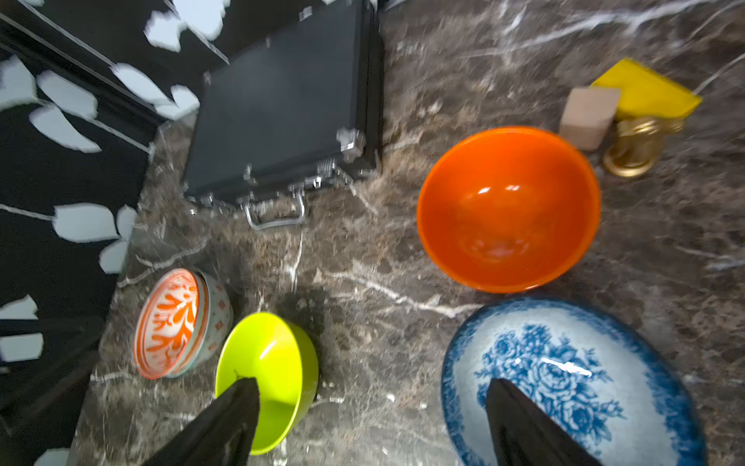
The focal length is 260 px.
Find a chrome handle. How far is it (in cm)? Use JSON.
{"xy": [298, 195], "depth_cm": 31.9}
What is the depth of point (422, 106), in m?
0.30
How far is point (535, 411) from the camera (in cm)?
7.4
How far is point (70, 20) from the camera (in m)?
0.43
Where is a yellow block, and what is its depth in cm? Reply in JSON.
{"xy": [653, 96], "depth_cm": 19.0}
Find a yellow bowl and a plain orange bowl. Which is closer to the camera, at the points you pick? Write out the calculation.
Yellow bowl: at (267, 350), depth ≈ 29.3 cm
Plain orange bowl: at (508, 209), depth ≈ 21.1 cm
Compare the depths: 21.1 < 29.3
Closer to the camera: plain orange bowl
